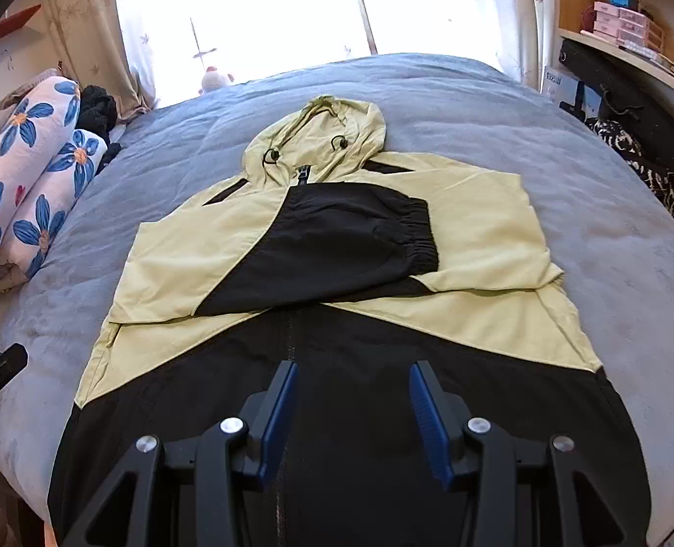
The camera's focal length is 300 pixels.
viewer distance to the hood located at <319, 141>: 49.3 centimetres.
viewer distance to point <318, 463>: 17.9 centimetres.
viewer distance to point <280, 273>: 31.2 centimetres.
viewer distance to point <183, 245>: 38.5 centimetres.
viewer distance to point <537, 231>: 30.2 centimetres.
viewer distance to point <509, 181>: 36.7 centimetres.
